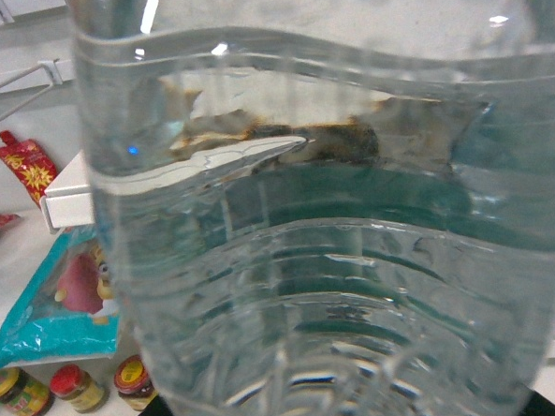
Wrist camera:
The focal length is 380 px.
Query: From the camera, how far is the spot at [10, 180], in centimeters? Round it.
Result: Roughly 77 centimeters.
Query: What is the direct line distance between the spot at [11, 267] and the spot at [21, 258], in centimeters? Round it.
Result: I'd say 2 centimeters.
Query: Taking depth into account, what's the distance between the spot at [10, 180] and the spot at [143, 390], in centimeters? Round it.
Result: 50 centimeters or so.
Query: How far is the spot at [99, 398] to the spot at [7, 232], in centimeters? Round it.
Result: Roughly 38 centimeters in a straight line.
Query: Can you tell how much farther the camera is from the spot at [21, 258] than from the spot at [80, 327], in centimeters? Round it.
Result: Close to 20 centimeters.
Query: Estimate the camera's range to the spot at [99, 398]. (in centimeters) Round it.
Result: Close to 74 centimeters.
